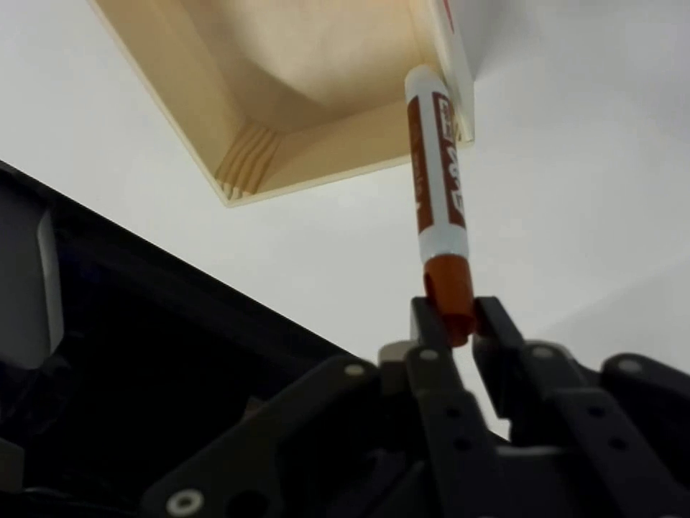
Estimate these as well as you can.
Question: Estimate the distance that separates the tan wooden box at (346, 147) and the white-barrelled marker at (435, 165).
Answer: 8.8 centimetres

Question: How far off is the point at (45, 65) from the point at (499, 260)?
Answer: 30.4 centimetres

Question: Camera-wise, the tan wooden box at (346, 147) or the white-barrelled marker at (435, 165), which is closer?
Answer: The white-barrelled marker

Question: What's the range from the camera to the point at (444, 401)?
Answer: 10.1 centimetres

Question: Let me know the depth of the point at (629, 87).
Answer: 26.1 centimetres

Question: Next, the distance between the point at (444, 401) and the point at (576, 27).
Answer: 22.0 centimetres

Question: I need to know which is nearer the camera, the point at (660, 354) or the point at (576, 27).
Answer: The point at (576, 27)

